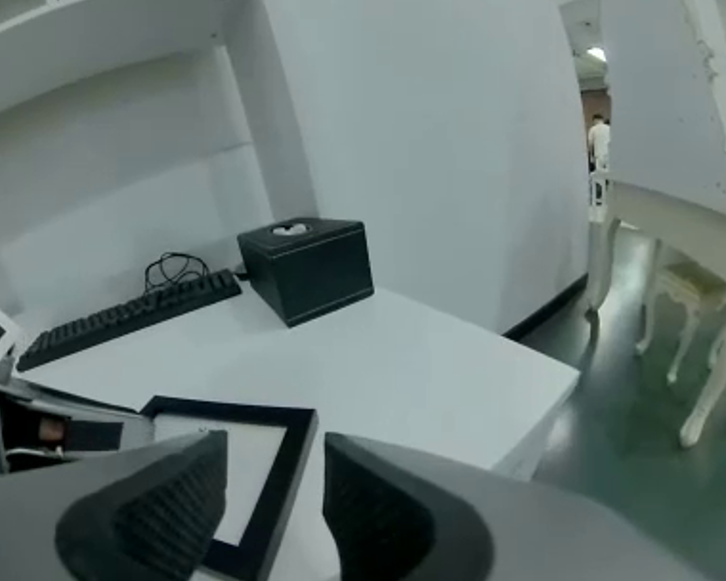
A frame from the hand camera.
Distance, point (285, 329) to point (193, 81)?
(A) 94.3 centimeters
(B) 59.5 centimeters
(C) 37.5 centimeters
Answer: B
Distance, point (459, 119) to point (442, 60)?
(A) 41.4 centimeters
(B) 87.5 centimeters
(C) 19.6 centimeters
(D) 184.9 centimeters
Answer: C
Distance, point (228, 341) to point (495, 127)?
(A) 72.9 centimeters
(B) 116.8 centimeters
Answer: B
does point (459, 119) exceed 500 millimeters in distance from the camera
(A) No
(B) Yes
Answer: B
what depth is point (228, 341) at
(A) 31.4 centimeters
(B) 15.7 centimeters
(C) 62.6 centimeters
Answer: A
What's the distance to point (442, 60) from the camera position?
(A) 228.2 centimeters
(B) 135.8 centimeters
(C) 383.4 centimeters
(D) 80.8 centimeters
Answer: D
